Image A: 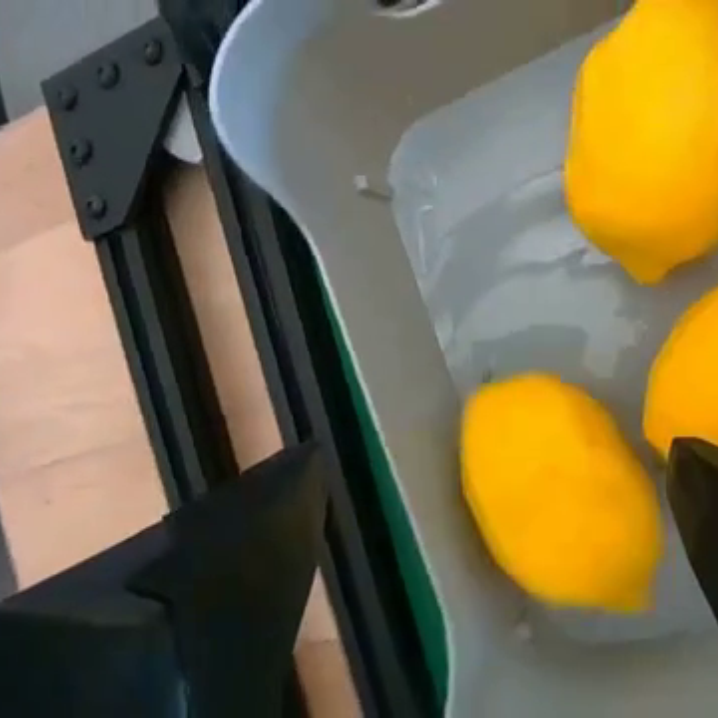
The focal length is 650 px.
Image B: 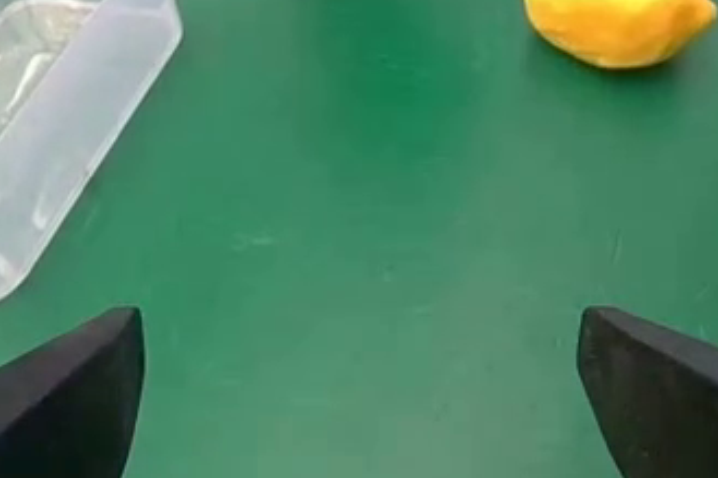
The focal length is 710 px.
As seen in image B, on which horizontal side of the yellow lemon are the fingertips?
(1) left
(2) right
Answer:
1
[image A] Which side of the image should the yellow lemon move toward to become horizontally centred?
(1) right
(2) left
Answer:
2
